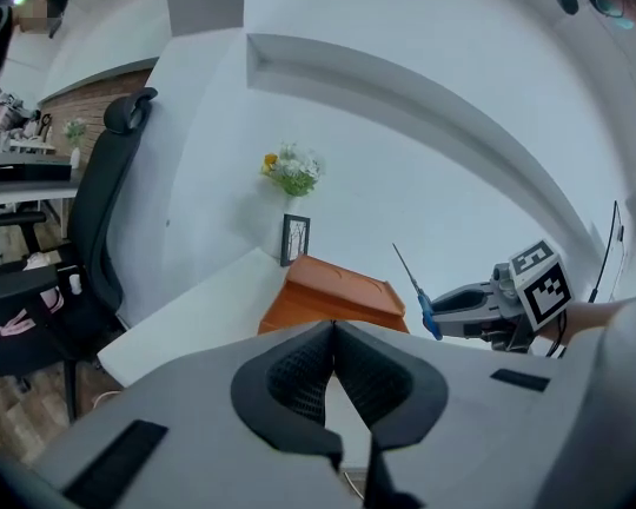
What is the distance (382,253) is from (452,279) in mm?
359

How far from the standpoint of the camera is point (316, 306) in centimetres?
35.0

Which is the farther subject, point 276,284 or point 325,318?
point 276,284

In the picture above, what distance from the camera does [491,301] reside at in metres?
0.171

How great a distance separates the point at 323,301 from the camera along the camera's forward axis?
1.114ft

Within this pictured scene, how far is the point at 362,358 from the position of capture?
0.081 metres

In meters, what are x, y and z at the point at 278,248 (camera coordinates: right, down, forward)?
(-0.123, -0.019, 0.548)

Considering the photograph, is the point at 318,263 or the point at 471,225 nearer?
the point at 318,263

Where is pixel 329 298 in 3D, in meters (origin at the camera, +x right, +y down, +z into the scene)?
(0.021, 0.084, 0.333)

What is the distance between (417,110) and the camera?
49.2 cm

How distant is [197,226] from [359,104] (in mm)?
800

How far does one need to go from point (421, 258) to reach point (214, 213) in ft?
2.818

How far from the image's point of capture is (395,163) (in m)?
0.561

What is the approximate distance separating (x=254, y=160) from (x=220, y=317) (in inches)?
22.69

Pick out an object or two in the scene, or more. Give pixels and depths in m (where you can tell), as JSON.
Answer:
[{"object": "container", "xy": [338, 293], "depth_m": 0.330}, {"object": "scissors", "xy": [413, 283]}, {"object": "potted plant", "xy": [295, 169], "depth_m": 0.410}]

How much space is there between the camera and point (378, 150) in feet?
1.820

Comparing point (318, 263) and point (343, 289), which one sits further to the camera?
point (318, 263)

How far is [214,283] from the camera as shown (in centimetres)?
33.4
